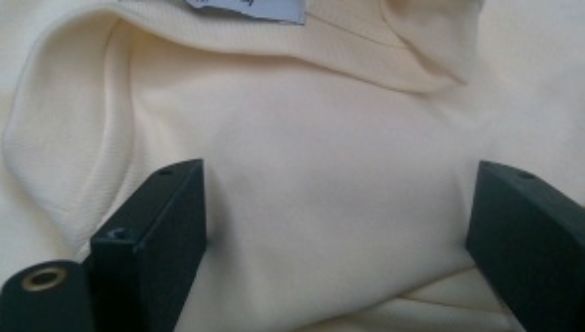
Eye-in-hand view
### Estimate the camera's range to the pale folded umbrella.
I don't see a pale folded umbrella.

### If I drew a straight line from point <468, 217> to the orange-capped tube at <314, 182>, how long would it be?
I don't see the orange-capped tube anywhere in the frame.

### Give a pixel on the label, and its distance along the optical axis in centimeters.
<248, 0>, 10.3 cm

